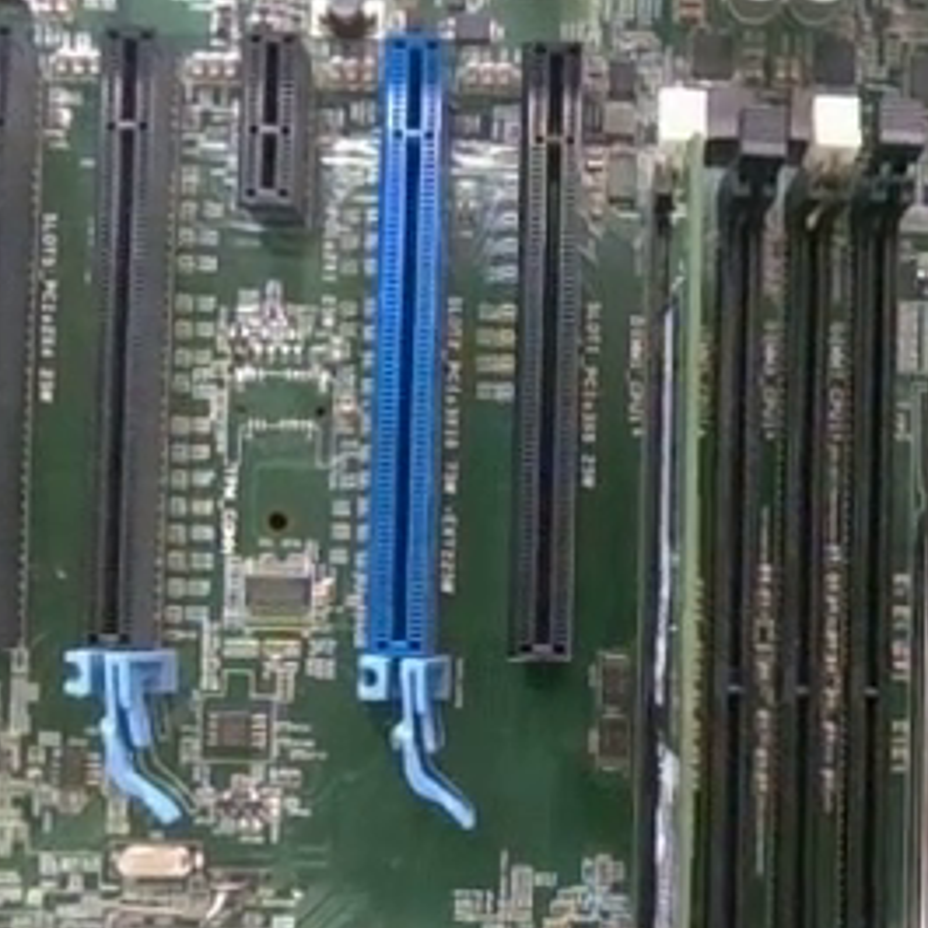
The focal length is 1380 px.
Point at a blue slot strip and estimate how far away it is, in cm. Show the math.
Pixel: (400, 667)
Edges: (390, 41), (418, 796)
Size in pixels = sqrt((418 - 390)^2 + (796 - 41)^2) = 756 px
Actual size: about 10.9 cm
Depth = focal length * actual size / size in pixels = 1380 * 10.9 / 756 = 19.9 cm
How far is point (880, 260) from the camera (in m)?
0.208
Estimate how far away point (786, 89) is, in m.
0.211
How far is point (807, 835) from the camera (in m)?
0.206
